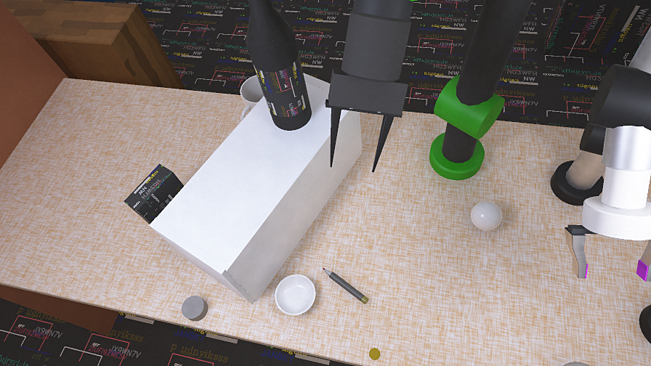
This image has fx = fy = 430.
Measured point to point, the marker at x=346, y=286 and the bowl at x=295, y=294 are 10.1 centimetres apart.
Relative to the camera, the cylinder at x=195, y=308 sits at a depth of 81.2 centimetres.
The marker at x=346, y=286 sits 80.9 centimetres from the camera.
Subtracting the depth of the point at x=467, y=346 from that of the point at x=78, y=346 gives 81.4 centimetres.
The 3D distance between the point at x=548, y=119 and the cylinder at x=195, y=308 comes to 164.1 centimetres.
